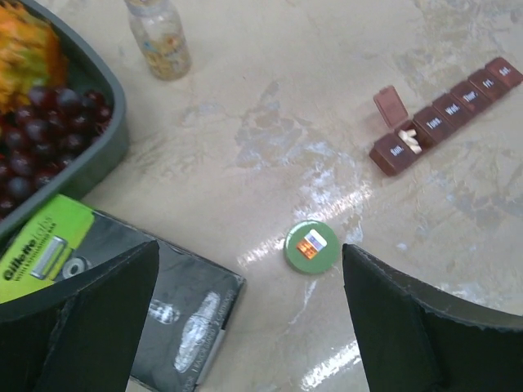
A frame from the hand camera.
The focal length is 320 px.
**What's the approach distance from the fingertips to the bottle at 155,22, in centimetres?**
24.7 centimetres

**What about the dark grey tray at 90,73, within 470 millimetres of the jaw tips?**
yes

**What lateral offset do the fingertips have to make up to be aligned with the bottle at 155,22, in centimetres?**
9.6 centimetres to the left

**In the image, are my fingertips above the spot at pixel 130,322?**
yes

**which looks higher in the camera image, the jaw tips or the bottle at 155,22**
the bottle at 155,22

